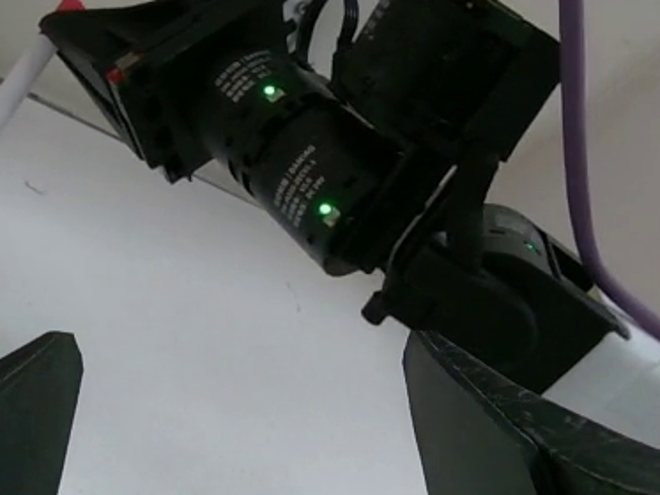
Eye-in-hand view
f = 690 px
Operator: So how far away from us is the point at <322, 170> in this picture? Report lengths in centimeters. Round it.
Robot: 27 cm
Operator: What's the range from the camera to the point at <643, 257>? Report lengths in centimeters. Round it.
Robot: 88 cm
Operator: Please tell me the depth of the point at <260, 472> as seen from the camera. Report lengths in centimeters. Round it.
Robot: 54 cm
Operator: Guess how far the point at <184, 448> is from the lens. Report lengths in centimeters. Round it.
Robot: 49 cm
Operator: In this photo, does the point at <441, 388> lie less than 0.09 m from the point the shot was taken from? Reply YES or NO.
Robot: NO
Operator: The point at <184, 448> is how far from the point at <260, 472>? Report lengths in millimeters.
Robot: 77 mm
